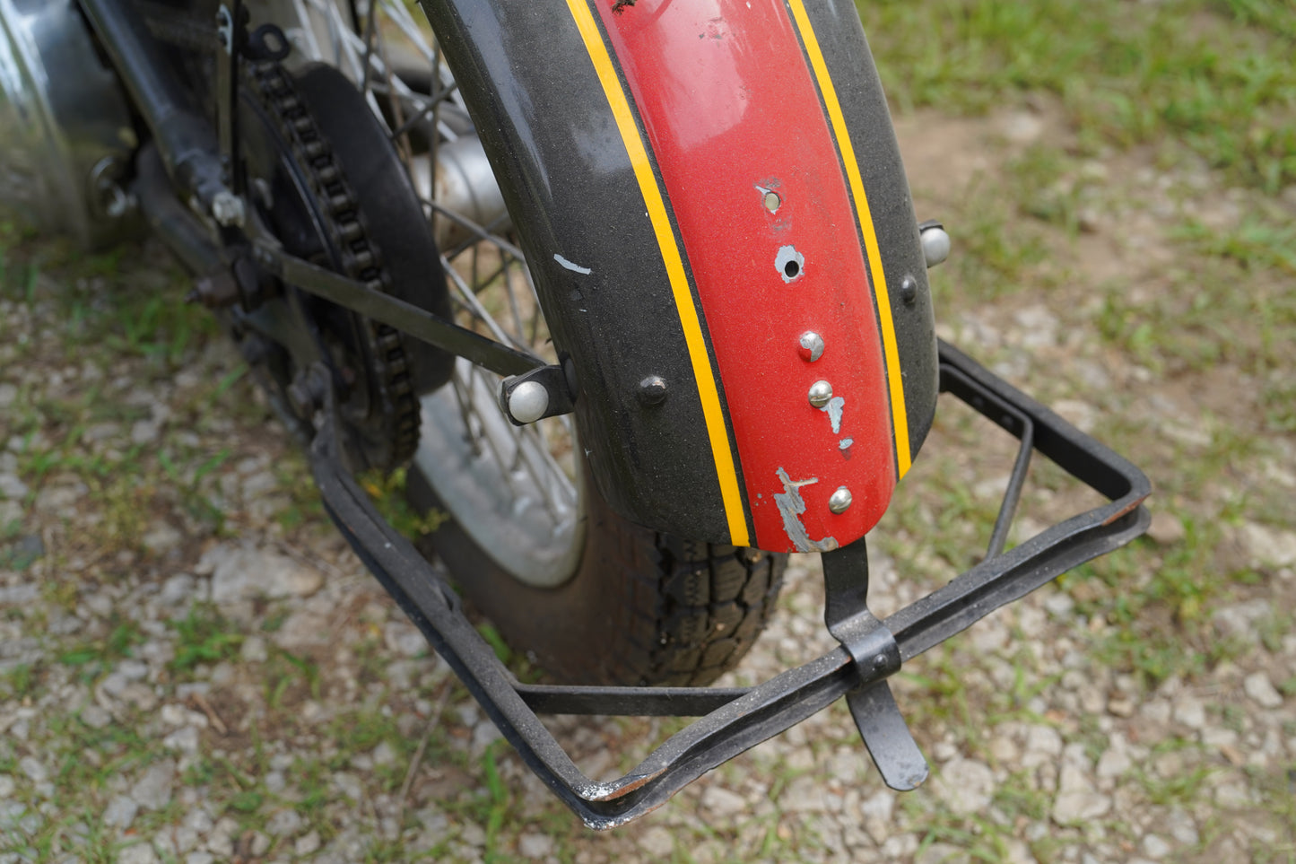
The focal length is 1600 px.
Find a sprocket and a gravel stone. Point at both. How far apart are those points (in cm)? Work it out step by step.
Sprocket: pixel (347, 236), depth ≈ 83.4 cm
Gravel stone: pixel (256, 575), depth ≈ 102.9 cm
Offset in the image plane ≈ 21.7 cm
Depth offset = 102.9 - 83.4 = 19.5 cm
Total distance = sqrt(offset in the image plane^2 + depth offset^2) = sqrt(21.7^2 + 19.5^2) = 29.2 cm
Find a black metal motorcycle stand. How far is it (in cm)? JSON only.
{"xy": [791, 686], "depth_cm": 66.6}
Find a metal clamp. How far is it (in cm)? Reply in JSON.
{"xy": [871, 667], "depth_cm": 68.0}
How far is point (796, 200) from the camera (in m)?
0.667
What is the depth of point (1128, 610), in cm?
102.3
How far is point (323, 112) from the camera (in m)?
0.854
